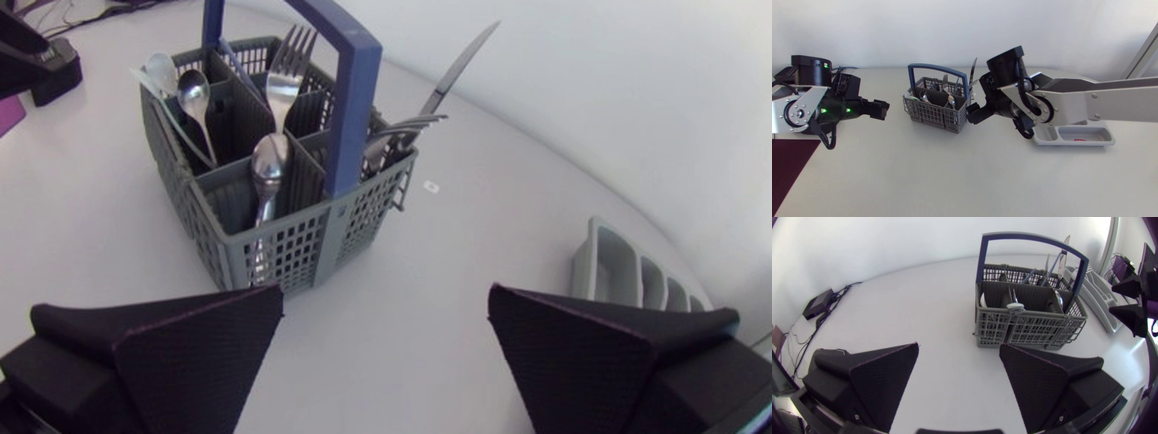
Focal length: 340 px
please estimate depth for the organizer @ (639, 274)
Round it. Answer in a sentence.
I'd say 0.32 m.
Depth-wise, the basket @ (278, 179) or pixel (332, 270): which comes first? Tell me briefly.
Looks like the basket @ (278, 179).
Estimate depth: pixel (347, 367). Round it. Answer in a sentence.
I'd say 0.24 m.
Tell me how far into the scene pixel (245, 212) sits, measured from the camera. Round it. Tell me briefly.
Around 0.23 m.
Which is farther away in this picture, pixel (270, 328) or pixel (585, 267)? Answer in a sentence.
I think pixel (585, 267).
Taking depth into account, what's the distance between pixel (529, 233) and the basket @ (278, 179)? Round it. Tell me briefly.
Estimated: 0.32 m.
What's the camera depth reading for pixel (521, 166)? Round it. Tell me briefly.
Around 0.49 m.
